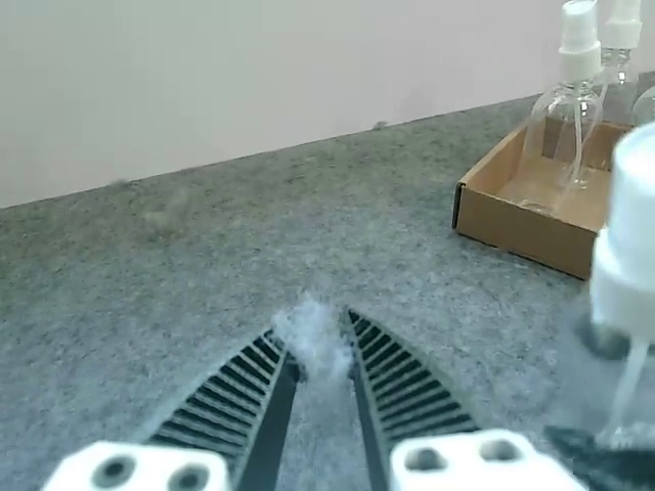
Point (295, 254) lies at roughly 336 mm from the camera.
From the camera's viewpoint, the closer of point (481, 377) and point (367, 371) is point (367, 371).
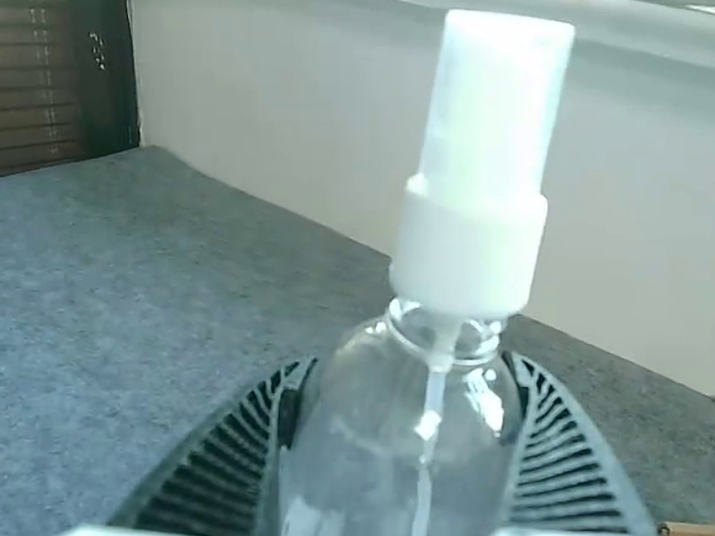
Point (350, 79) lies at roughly 528 mm from the camera.
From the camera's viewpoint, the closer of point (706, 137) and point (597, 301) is point (706, 137).
